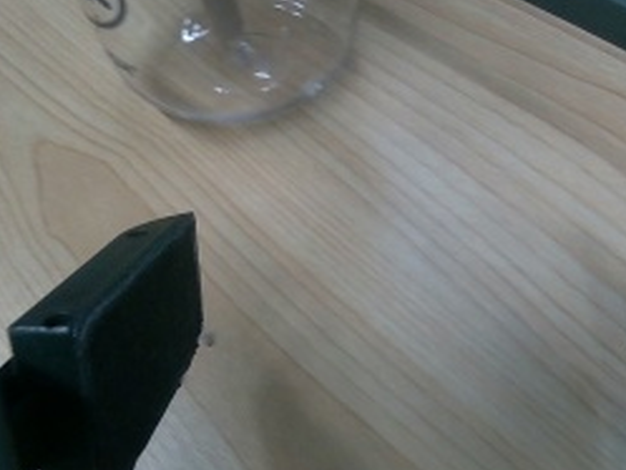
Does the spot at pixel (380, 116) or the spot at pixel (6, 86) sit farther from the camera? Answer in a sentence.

It would be the spot at pixel (6, 86).

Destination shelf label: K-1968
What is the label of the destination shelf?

K-1968

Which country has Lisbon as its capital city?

Portugal

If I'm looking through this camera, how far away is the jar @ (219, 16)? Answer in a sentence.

The camera is 125 mm from the jar @ (219, 16).

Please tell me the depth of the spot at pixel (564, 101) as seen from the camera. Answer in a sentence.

Its depth is about 148 mm.

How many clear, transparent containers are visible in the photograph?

There is one clear, transparent container visible.

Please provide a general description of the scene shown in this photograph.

The photograph shows a light wooden surface with visible grain, viewed from close above. A clear, transparent container stands near the top edge, partly out of view, and a black gripper finger extends in from the lower left. A dark area is visible in the upper right corner.

